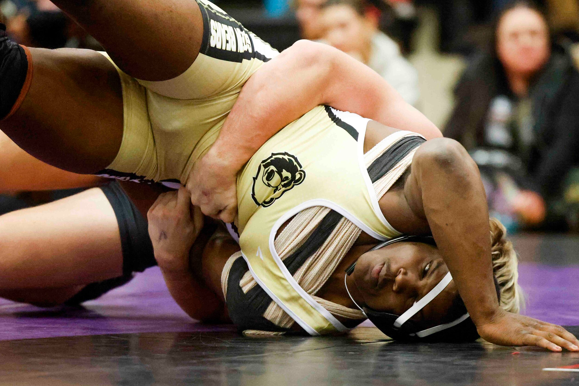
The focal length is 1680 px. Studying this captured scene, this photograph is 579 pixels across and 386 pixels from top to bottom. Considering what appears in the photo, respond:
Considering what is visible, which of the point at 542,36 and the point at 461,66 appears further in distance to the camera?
the point at 461,66

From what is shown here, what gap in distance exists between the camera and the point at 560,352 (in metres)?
3.58

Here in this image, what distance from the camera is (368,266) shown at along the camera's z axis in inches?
153

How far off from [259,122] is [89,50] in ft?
1.47

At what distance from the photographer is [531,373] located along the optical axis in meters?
3.10

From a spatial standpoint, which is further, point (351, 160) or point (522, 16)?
point (522, 16)

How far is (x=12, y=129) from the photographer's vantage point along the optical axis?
3.73 meters

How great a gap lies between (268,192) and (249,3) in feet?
37.7

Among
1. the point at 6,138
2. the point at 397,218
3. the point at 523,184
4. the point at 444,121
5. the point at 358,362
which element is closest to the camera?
the point at 358,362

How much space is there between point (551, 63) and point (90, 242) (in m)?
7.43

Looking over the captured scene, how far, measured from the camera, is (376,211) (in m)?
3.94

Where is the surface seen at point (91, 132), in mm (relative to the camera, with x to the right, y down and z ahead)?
(-457, -141, 3881)

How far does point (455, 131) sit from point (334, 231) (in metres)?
8.04

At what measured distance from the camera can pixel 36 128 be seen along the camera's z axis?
3.73 m

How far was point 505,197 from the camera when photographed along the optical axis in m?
11.3

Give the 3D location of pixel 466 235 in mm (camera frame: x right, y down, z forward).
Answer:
(378, 90, 3591)

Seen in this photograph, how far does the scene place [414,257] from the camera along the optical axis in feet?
12.7

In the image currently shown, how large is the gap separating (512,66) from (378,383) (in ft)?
29.5

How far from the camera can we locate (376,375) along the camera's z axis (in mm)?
3051

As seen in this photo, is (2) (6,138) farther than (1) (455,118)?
No

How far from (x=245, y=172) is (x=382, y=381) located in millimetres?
1355

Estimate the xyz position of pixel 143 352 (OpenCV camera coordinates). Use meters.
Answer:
(-0.31, 0.34, 3.56)

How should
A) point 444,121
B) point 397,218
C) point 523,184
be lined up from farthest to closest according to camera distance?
point 444,121 → point 523,184 → point 397,218
